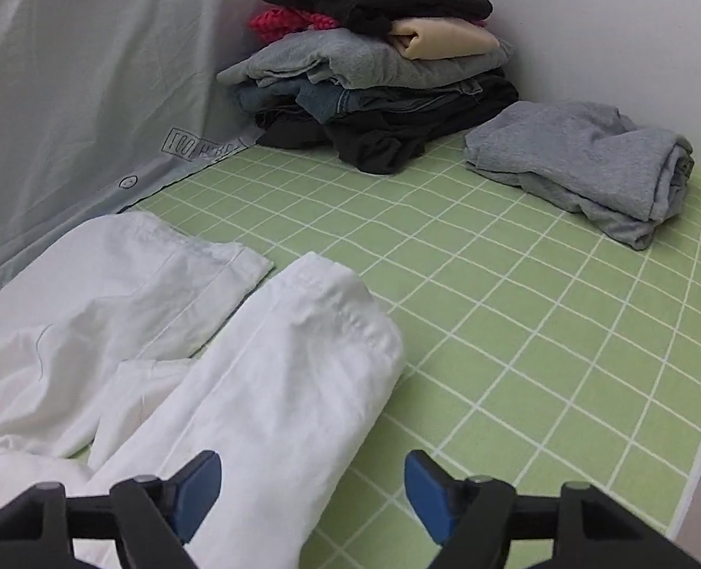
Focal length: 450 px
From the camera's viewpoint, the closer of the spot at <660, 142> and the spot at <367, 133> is the spot at <660, 142>.
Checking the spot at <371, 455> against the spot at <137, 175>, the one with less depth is the spot at <371, 455>.
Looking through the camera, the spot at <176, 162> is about 602 mm away.
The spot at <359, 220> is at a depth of 429 mm.
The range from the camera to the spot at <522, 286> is 333 mm.
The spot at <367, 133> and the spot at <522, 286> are 263 mm apart.
